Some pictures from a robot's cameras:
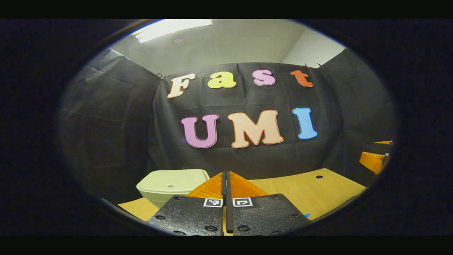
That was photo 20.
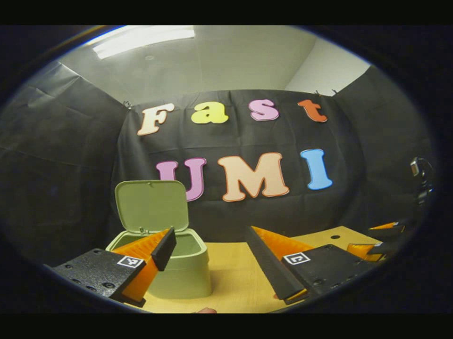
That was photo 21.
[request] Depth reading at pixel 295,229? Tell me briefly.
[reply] Somewhere near 70.2 cm.
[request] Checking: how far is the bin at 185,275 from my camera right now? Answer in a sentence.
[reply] It's roughly 22.3 cm from the lens.
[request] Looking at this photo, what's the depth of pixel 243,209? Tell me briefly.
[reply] 74.5 cm from the camera.
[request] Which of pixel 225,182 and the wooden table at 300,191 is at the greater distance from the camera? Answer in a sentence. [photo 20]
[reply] That would be the wooden table at 300,191.
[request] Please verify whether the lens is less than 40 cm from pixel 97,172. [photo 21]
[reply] No.
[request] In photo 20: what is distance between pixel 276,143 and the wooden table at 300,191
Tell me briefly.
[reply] 40.8 cm
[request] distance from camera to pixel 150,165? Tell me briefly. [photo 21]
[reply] 84.2 cm or so.
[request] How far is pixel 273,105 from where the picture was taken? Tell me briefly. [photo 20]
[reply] Around 75.7 cm.
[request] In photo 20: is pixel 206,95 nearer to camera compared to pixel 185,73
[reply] Yes.
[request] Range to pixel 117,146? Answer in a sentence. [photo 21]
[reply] Pixel 117,146 sits about 88.5 cm away.
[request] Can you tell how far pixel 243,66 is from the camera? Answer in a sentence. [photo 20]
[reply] The camera is 96.6 cm from pixel 243,66.
